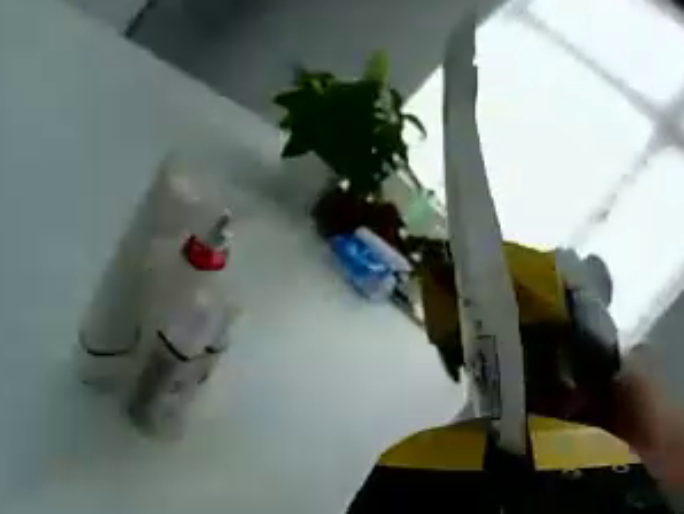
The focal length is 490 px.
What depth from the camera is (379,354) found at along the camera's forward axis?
75.8cm

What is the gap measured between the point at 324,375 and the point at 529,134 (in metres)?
2.047

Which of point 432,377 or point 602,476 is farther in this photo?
point 432,377

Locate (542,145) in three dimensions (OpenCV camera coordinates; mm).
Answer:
(982, -553, 2212)

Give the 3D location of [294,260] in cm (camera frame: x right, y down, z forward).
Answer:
(-8.3, 0.7, 84.6)

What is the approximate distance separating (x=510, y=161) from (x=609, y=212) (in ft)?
1.830

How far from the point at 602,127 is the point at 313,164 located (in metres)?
1.744

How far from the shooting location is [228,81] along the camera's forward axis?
2.817 m

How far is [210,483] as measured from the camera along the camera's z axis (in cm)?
32.7

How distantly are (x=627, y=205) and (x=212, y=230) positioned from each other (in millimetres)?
2282

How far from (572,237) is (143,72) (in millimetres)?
1986

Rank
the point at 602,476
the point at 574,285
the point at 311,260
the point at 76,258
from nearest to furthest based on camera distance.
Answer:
the point at 602,476 < the point at 574,285 < the point at 76,258 < the point at 311,260

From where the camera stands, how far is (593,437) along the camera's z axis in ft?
0.279

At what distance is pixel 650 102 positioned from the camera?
2.020 meters

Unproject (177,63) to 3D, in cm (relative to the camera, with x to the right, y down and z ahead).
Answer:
(-116.8, -121.3, 294.0)

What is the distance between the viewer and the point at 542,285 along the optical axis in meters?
0.174

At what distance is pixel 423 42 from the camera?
7.975ft

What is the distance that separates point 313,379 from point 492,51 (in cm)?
227.5

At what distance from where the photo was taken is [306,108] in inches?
41.86

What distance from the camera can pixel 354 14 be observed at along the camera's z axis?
2559 millimetres

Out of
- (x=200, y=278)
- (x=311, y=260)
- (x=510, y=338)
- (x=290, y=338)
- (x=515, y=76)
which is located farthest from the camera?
(x=515, y=76)

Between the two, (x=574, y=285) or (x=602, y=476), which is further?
(x=574, y=285)

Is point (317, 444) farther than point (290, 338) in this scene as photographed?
No
